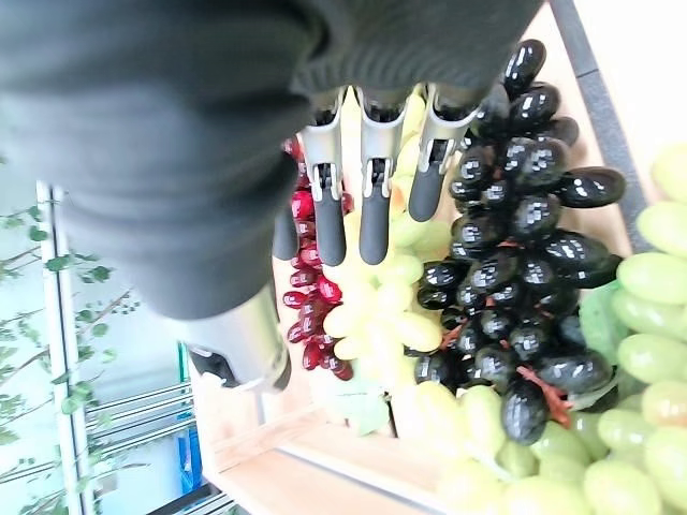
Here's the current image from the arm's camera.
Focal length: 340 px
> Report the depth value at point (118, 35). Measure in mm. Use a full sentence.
From where the picture was taken, point (118, 35) is about 36 mm away.
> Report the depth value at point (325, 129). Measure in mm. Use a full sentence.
From where the picture was taken, point (325, 129) is about 120 mm away.
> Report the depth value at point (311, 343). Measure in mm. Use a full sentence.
From where the picture was taken, point (311, 343) is about 347 mm away.
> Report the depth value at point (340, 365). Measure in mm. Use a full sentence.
From where the picture was taken, point (340, 365) is about 342 mm away.
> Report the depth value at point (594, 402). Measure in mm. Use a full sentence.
From where the picture was taken, point (594, 402) is about 151 mm away.
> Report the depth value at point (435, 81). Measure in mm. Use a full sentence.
From where the picture was taken, point (435, 81) is about 77 mm away.
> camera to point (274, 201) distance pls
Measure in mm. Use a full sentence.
The range from the camera to point (274, 201) is 62 mm.
